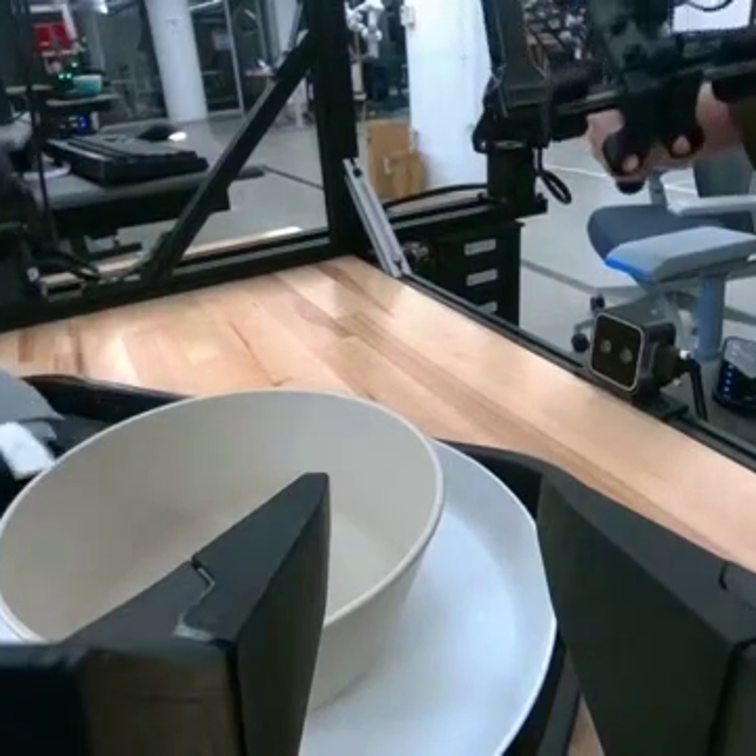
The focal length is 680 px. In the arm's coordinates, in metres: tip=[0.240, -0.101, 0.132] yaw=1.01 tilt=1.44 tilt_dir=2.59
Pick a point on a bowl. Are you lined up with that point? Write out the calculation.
Bowl: at (160, 484)
Going straight down, the gripper lands: below the picture
Error right in the picture ≈ -0.120 m
Error up in the picture ≈ 0.174 m
Picture right, in the arm's axes = (cos(yaw), sin(yaw)) = (cos(1.01), sin(1.01)) = (0.532, 0.847)
Picture up, in the arm's axes = (-sin(yaw), cos(yaw)) = (-0.847, 0.532)
Move = error right × picture right + error up × picture up = -0.120 × (0.532, 0.847) + 0.174 × (-0.847, 0.532) = (-0.211, -0.009) m
New position = tip + move = (0.240, -0.101) + (-0.211, -0.009) = (0.029, -0.110) m
Length of the move = √((-0.211)² + (-0.009)²) = 0.211 m
Lined up (within 0.02 m)? 0.211 ≥ 0.02, so no
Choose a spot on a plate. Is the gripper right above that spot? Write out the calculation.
Plate: at (439, 702)
Going straight down, the gripper lands: below the picture
Error right in the picture ≈ 0.003 m
Error up in the picture ≈ 0.082 m
Picture right, in the arm's axes = (cos(yaw), sin(yaw)) = (cos(1.01), sin(1.01)) = (0.532, 0.847)
Picture up, in the arm's axes = (-sin(yaw), cos(yaw)) = (-0.847, 0.532)
Move = error right × picture right + error up × picture up = 0.003 × (0.532, 0.847) + 0.082 × (-0.847, 0.532) = (-0.068, 0.046) m
New position = tip + move = (0.240, -0.101) + (-0.068, 0.046) = (0.172, -0.055) m
Length of the move = √((-0.068)² + 0.046²) = 0.082 m
Lined up (within 0.02 m)? 0.082 ≥ 0.02, so no
